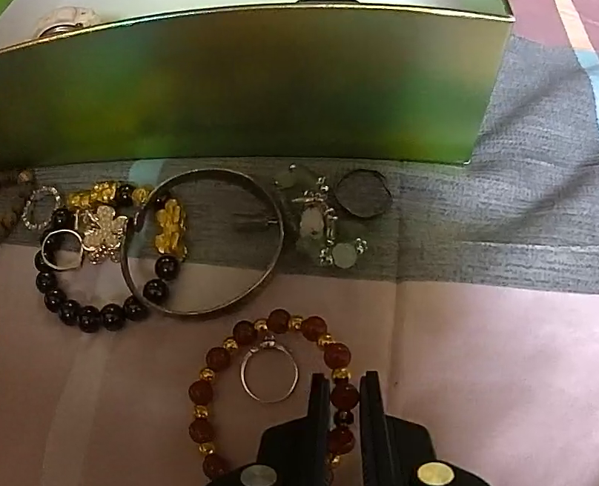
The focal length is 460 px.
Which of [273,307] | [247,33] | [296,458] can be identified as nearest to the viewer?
[296,458]

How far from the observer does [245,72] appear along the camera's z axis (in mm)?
142

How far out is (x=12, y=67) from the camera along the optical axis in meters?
0.138

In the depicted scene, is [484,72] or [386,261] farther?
[386,261]

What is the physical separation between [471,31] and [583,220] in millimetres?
89

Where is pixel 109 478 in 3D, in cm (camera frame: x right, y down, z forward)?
(-6.6, 7.7, 12.9)

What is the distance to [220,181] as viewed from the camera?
180 millimetres

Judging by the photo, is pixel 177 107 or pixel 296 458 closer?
pixel 296 458

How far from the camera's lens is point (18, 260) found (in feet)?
0.570

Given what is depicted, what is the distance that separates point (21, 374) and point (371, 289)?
0.137 meters

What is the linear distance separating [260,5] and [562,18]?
211 millimetres

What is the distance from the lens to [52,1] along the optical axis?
0.269 metres

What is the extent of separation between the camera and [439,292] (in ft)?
0.490

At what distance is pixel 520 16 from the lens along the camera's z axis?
0.223 meters

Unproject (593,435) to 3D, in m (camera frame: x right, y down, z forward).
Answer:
(0.096, 0.063, 0.118)

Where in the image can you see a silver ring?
(269, 374)

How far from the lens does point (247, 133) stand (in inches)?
6.69

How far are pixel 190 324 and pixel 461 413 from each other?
94mm
